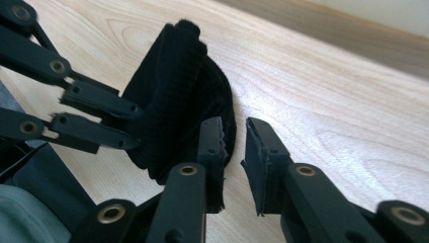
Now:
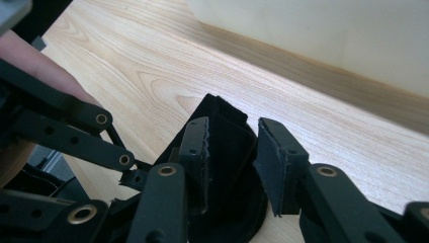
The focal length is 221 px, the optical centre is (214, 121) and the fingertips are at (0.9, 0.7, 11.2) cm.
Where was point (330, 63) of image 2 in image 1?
[314, 1]
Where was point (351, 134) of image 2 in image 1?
[332, 75]
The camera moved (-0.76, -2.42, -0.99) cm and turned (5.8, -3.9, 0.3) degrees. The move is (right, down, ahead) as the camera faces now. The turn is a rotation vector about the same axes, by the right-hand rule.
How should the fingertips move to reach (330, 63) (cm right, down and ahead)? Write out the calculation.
Same point in image 1: (314, 1)
Lens distortion: small
Without the rotation = (314, 1) rotated by (-5.8, 3.9, -0.3) degrees = (327, 25)
Parallax in y = 25 - 63 = -38 px
Pixels from centre = 25 - 121 = -96 px
Depth = (focal length × move down - pixels from centre × move ahead) / parallax = (221 × (-2.42) - (-96) × (-0.99)) / (-38) = (-534.82 - 95.04) / (-38) = -629.86 / (-38) = 16.6 cm
Right of the camera = (x - centre x) × depth / focal length = (330 - 214) × 16.6 / 221 = 8.7 cm
Down from the camera = (y - centre y) × depth / focal length = (63 - 121) × 16.6 / 221 = -4.4 cm
Offset = (right, down, depth) - fingertips = (8.7, -4.4, 16.6) - (0.9, 0.7, 11.2) = (7.8, -5.1, 5.4) cm
Between the fingers? no
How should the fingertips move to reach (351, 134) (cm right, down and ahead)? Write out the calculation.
Same point in image 1: (332, 75)
Lens distortion: small
Without the rotation = (332, 75) rotated by (-5.8, 3.9, -0.3) degrees = (350, 96)
Parallax in y = 96 - 134 = -38 px
Pixels from centre = 96 - 121 = -25 px
Depth = (focal length × move down - pixels from centre × move ahead) / parallax = (221 × (-2.42) - (-25) × (-0.99)) / (-38) = (-534.82 - 24.75) / (-38) = -559.57 / (-38) = 14.7 cm
Right of the camera = (x - centre x) × depth / focal length = (351 - 214) × 14.7 / 221 = 9.1 cm
Down from the camera = (y - centre y) × depth / focal length = (134 - 121) × 14.7 / 221 = 0.9 cm
Offset = (right, down, depth) - fingertips = (9.1, 0.9, 14.7) - (0.9, 0.7, 11.2) = (8.2, 0.2, 3.5) cm
Between the fingers? no
